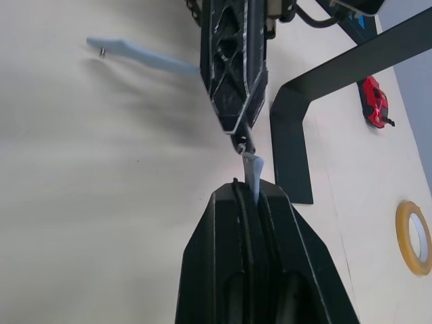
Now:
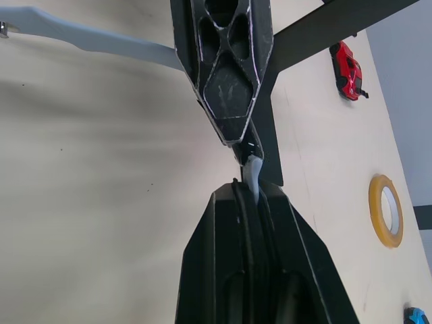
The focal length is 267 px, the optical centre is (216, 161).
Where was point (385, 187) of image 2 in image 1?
[412, 214]
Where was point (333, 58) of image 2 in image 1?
[359, 88]
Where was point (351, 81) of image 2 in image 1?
[377, 110]
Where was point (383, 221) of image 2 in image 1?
[411, 248]
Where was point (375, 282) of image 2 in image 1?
[404, 309]
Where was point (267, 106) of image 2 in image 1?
[299, 132]
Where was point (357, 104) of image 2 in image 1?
[383, 132]
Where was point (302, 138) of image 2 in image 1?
[330, 163]
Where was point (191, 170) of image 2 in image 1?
hidden
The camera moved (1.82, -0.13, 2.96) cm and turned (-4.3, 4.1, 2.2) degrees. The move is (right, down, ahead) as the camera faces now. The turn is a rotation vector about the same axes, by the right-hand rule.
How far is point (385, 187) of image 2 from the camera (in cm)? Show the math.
Same point in image 1: (412, 214)
Lens distortion: small
Without the rotation = (412, 214) rotated by (4.3, -4.1, -2.2) degrees = (384, 185)
Disparity in y = 185 - 187 = -2 px, too small to triangulate
Depth ≈ 43.4 cm
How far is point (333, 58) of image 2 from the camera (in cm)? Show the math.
Same point in image 1: (359, 88)
Lens distortion: small
Without the rotation = (359, 88) rotated by (4.3, -4.1, -2.2) degrees = (335, 64)
Disparity in y = 64 - 58 = 6 px, too small to triangulate
Depth ≈ 41.7 cm
